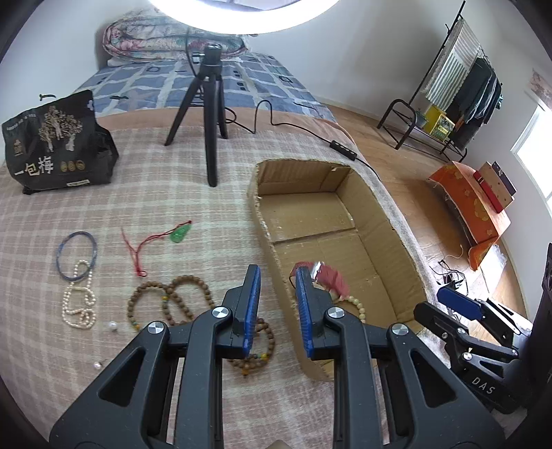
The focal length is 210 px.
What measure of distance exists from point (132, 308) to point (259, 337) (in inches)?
5.47

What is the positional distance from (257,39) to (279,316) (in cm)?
161.2

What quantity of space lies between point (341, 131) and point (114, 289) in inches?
25.10

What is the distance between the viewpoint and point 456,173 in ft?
3.591

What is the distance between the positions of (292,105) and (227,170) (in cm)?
41.1

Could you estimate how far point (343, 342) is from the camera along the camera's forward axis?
5.9 centimetres

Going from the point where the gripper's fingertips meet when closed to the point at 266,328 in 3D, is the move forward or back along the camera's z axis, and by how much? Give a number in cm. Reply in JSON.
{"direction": "forward", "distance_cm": 7.1}

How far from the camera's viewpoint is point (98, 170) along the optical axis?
0.725ft

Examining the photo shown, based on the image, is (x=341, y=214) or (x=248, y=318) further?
(x=341, y=214)

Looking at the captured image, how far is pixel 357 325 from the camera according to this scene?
0.219 ft

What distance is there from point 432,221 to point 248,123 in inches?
48.15

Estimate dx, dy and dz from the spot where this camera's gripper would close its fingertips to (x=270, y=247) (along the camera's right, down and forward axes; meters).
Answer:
(-0.005, -0.007, 0.066)

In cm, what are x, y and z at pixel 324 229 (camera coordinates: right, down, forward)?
(6.8, 1.7, 30.0)

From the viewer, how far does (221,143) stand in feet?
1.219

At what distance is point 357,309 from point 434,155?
2.646 m

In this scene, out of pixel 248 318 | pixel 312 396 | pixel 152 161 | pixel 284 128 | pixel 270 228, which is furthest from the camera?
pixel 284 128

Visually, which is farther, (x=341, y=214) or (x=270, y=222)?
(x=341, y=214)

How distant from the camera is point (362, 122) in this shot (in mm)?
1664

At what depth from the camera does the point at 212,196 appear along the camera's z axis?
11.57 inches

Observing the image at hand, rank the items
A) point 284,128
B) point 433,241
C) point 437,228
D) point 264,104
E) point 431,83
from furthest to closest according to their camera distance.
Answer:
point 431,83 > point 437,228 > point 433,241 > point 264,104 > point 284,128

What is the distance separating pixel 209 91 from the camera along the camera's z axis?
0.238m

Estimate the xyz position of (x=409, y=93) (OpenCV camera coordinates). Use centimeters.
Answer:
(138.8, -129.3, 162.1)

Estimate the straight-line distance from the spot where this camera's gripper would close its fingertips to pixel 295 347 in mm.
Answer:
121

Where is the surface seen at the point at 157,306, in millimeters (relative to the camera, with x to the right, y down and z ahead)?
(-125, 93, 184)

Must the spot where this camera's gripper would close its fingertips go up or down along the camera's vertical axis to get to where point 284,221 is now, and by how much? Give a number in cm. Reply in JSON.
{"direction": "up", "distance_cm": 3.0}

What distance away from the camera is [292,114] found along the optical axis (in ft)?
1.726

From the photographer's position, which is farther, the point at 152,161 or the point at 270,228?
the point at 152,161
